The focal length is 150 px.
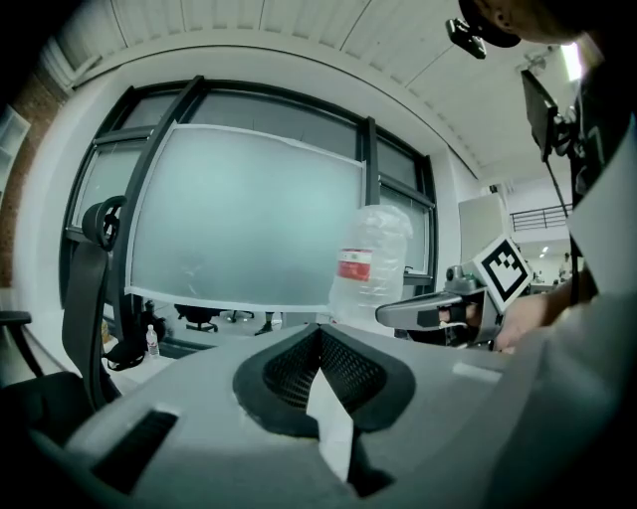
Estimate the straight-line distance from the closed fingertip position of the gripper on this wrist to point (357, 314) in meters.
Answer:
0.42

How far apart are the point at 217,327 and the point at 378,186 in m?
2.65

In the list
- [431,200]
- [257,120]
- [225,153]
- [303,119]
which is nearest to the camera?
[225,153]

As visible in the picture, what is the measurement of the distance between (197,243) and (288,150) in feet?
2.95

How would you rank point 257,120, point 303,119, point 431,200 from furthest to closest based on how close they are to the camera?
point 431,200 → point 303,119 → point 257,120

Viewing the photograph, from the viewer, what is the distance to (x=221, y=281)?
82.0cm

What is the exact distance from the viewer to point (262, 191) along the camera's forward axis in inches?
36.33

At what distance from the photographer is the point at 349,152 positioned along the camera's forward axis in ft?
4.04

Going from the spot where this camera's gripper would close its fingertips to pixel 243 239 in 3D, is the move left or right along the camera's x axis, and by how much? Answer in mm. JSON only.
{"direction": "left", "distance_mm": 478}

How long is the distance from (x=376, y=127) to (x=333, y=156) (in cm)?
74.3

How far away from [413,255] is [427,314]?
1481 mm

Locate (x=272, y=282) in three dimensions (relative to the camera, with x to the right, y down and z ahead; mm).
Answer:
(-299, 203, 927)

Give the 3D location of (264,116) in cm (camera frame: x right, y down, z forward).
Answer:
(-46.6, -114.9, 98.5)

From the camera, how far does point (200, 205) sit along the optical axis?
2.580 feet

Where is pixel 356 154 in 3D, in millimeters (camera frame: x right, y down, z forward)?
(357, -914, 1255)

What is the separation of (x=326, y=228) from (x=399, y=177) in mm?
1145

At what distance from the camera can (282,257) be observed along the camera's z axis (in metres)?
0.95

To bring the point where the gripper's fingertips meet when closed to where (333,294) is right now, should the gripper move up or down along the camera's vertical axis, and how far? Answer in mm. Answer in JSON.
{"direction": "down", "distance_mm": 113}

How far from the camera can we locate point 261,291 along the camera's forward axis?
90.0cm

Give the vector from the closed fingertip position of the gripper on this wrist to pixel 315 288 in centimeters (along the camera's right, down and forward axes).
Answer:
(-3.5, 20.8, 91.1)

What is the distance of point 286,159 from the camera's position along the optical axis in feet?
3.23

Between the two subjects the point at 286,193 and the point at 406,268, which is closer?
the point at 286,193

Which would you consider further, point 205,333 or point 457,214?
point 457,214

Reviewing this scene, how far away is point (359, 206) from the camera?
1176 millimetres

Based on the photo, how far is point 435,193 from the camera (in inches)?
56.96

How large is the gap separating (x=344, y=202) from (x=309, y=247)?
0.46 m
